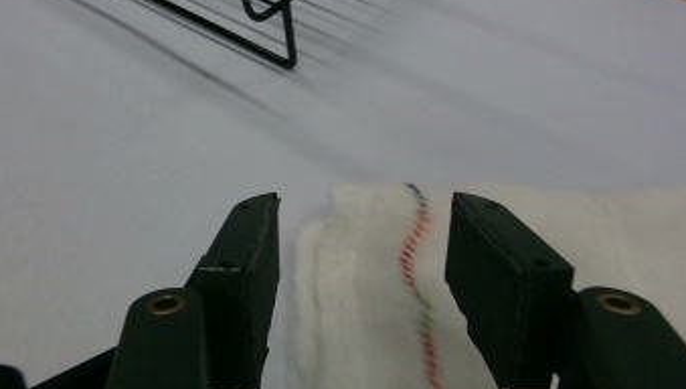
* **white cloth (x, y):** (385, 310)
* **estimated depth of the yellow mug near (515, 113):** No yellow mug visible.
